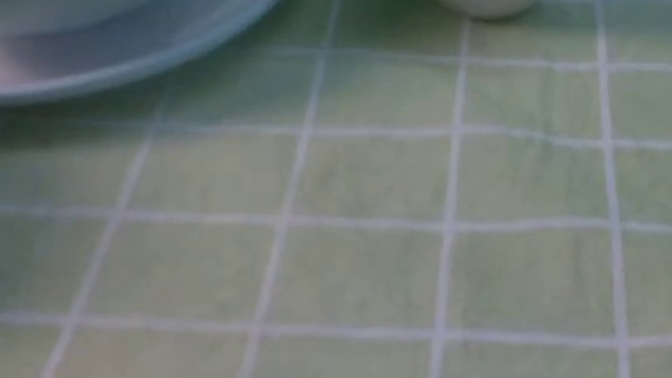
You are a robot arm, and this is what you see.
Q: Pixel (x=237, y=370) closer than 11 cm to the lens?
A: no
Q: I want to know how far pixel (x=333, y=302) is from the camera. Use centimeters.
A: That's 29.2 cm.
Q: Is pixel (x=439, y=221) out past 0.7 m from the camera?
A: no
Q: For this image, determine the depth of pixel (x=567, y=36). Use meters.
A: 0.370 m or so.
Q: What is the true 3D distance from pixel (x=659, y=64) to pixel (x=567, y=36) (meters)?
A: Around 0.035 m, point to point.
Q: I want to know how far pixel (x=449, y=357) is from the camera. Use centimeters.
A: The camera is 27.5 cm from pixel (x=449, y=357).
